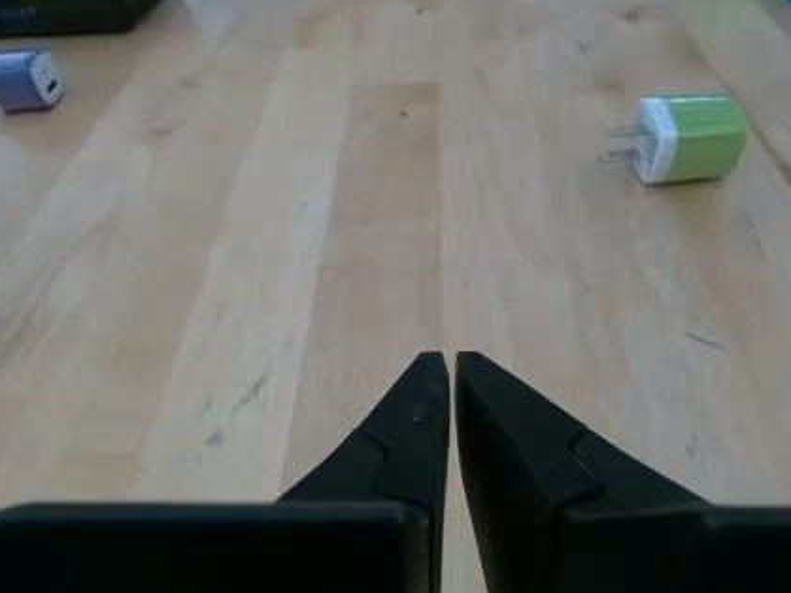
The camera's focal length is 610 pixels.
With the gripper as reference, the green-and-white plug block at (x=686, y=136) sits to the right.
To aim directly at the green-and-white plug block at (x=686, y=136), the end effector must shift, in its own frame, up.
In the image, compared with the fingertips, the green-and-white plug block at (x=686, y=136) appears higher.
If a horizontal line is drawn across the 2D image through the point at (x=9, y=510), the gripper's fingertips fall above it.
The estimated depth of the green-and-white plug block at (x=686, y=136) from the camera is 226 mm.
